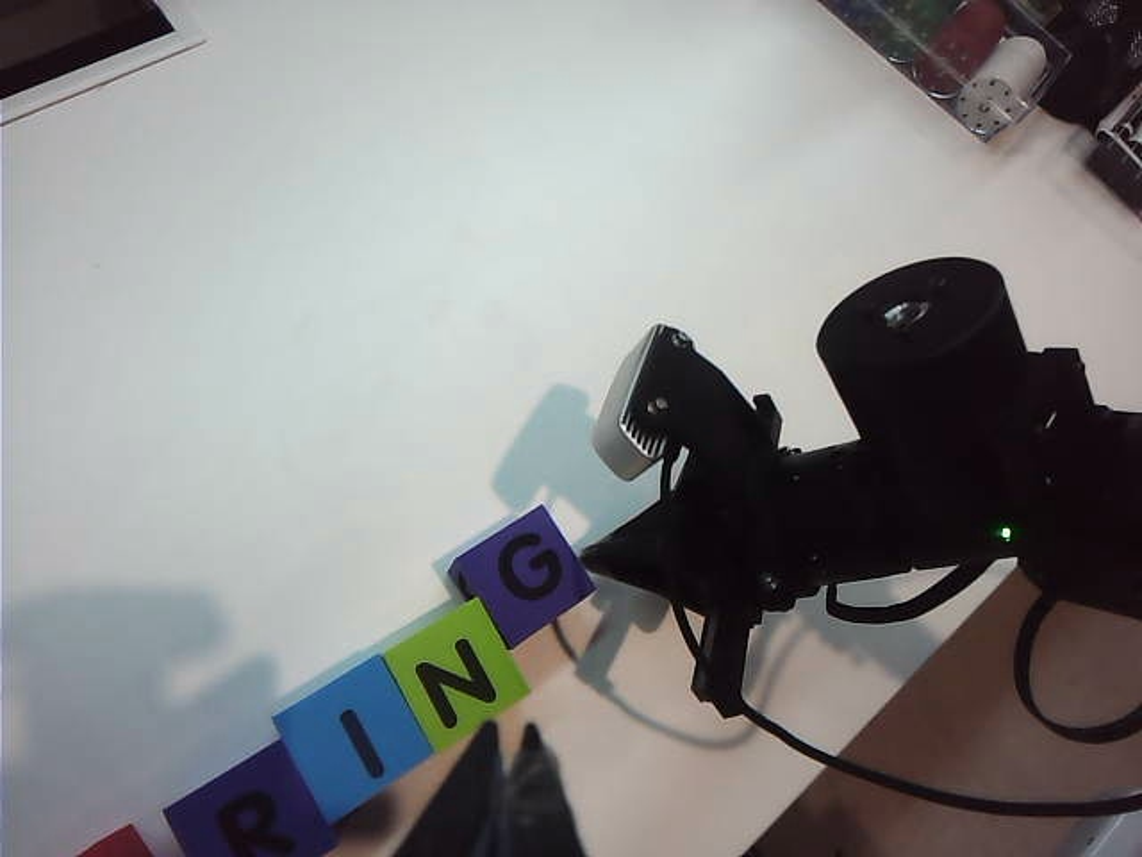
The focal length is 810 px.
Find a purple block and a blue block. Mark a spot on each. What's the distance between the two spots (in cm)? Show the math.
Purple block: at (525, 572), depth ≈ 38.8 cm
Blue block: at (354, 736), depth ≈ 35.1 cm
Offset across the image ≈ 9.5 cm
Depth offset = 38.8 - 35.1 = 3.7 cm
Straight-line distance = √(offset across the image² + depth offset²) = √(9.5² + 3.7²) = 10.2 cm
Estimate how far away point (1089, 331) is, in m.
0.579
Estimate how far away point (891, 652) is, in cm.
47.3
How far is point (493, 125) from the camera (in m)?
0.513
